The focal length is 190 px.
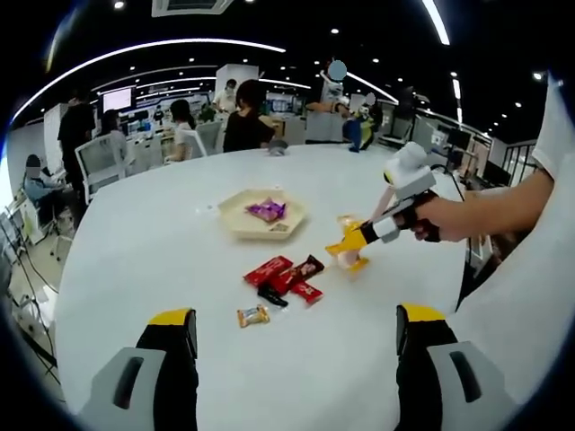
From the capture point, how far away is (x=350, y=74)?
416.9cm

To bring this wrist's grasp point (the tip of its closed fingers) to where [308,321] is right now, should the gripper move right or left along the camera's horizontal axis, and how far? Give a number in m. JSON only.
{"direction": "right", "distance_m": 0.025}

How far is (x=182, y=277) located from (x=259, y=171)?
56.4cm

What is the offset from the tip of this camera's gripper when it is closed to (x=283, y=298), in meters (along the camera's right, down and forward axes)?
(-0.012, 0.069, 0.150)

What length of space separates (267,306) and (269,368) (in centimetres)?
9.7

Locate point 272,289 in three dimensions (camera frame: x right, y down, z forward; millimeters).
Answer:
(-31, 106, 278)

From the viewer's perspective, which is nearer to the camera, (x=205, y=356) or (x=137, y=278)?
(x=205, y=356)

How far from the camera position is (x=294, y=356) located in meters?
0.20

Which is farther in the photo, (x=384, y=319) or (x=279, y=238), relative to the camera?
(x=279, y=238)

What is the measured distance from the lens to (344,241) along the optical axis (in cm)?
28.1

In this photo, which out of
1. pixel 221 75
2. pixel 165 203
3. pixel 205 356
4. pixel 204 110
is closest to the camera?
pixel 205 356

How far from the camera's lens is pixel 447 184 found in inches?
39.84

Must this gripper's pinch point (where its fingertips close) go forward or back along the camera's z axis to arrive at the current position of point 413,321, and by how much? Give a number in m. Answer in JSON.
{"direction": "back", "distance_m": 0.048}

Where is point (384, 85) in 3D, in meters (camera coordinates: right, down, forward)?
(2.749, -4.027, 4.135)

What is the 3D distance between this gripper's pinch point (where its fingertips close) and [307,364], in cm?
14.5

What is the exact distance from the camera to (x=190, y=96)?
4.37 meters

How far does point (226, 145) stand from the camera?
3.700 feet

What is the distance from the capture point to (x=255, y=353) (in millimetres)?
196

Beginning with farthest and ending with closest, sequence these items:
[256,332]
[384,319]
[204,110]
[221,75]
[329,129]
[221,75], [204,110], [329,129], [384,319], [256,332]

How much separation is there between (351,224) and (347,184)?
0.31 meters

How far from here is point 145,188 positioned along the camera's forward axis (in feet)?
1.88

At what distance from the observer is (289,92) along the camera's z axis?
4.91 m

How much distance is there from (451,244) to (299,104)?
5.93m

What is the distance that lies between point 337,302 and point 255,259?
0.16 m

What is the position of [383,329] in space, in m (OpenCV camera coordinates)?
(0.135, 0.164, 0.228)

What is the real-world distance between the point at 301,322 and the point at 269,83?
6.25 metres

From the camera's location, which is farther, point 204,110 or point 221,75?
point 221,75
